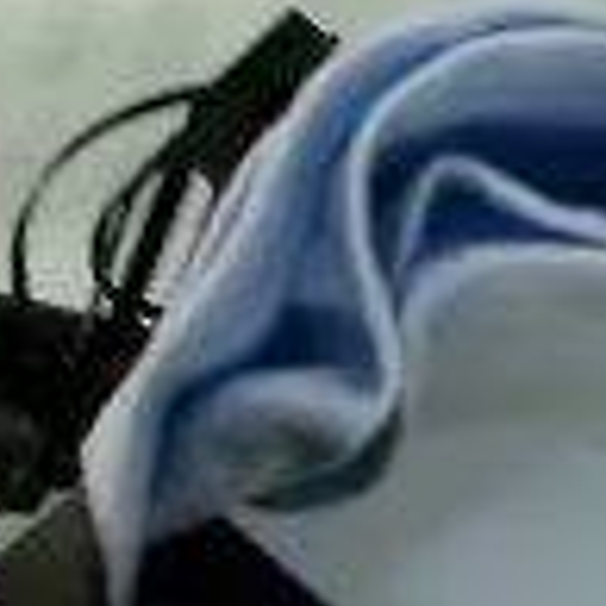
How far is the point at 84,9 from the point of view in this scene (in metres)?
0.703

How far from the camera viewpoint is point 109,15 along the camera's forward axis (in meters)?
0.692

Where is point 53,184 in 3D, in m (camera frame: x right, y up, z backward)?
(-0.120, 0.057, -0.683)

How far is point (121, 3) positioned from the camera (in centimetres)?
68.9

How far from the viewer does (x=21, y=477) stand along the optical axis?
1.716 ft

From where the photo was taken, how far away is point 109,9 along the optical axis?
2.275ft

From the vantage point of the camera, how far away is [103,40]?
0.690 meters

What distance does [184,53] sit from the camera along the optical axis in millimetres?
659

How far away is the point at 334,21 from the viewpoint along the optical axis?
617 mm

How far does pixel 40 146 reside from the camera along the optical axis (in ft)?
2.280
